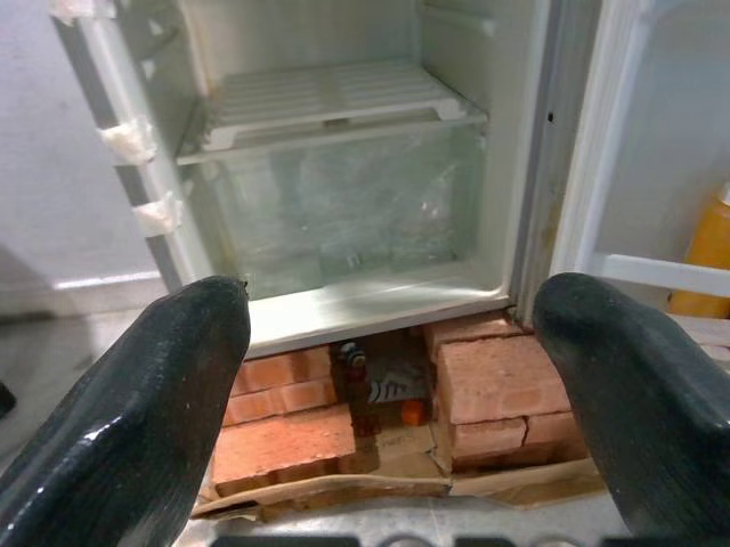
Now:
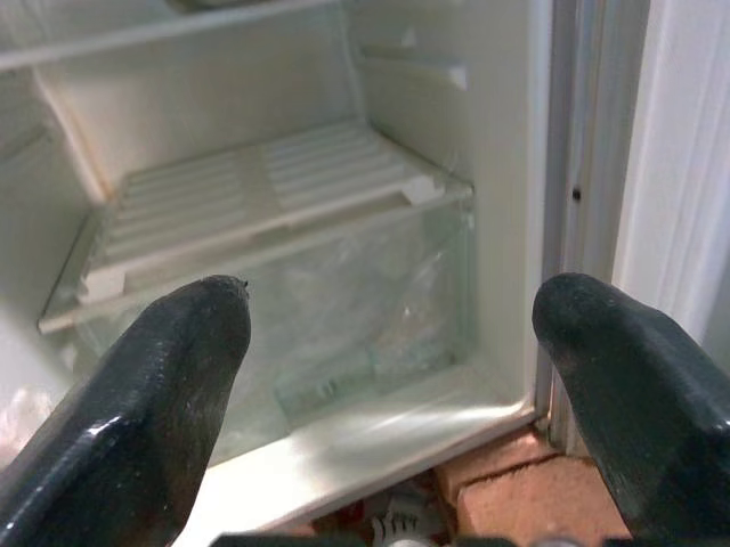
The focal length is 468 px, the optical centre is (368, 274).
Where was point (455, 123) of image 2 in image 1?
[483, 64]
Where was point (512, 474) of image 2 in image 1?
[482, 341]
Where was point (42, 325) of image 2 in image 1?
[178, 160]
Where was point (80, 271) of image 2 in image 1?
[201, 132]
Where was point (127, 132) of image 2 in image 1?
[232, 42]
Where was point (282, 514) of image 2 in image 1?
[311, 331]
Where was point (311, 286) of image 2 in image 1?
[358, 171]
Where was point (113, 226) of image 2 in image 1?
[223, 105]
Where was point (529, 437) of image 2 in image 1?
[501, 320]
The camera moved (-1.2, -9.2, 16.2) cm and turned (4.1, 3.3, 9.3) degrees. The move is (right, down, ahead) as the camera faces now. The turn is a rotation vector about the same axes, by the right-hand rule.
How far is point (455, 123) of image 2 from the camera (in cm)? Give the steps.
Match in image 1: (483, 64)
Lens distortion: small
Without the rotation = (483, 64) rotated by (-4.1, -3.3, -9.3) degrees = (421, 92)
Parallax in x = 421 - 455 = -34 px
Pixels from centre = 421 - 368 = 53 px
Depth = (focal length · move right - pixels from centre · move ahead) / parallax = (468 · (-1.2) - 53 · 16.2) / (-34) = (-561.6 - 858.6) / (-34) = -1420.2 / (-34) = 41.8 cm
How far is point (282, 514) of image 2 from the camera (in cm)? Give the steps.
Match in image 1: (311, 331)
Lens distortion: small
Without the rotation = (311, 331) rotated by (-4.1, -3.3, -9.3) degrees = (296, 377)
Parallax in y = 377 - 514 = -137 px
Pixels from centre = 377 - 274 = 103 px
Depth = (focal length · move down - pixels from centre · move ahead) / parallax = (468 · (-9.2) - 103 · 16.2) / (-137) = (-4305.6 - 1668.6) / (-137) = -5974.2 / (-137) = 43.6 cm
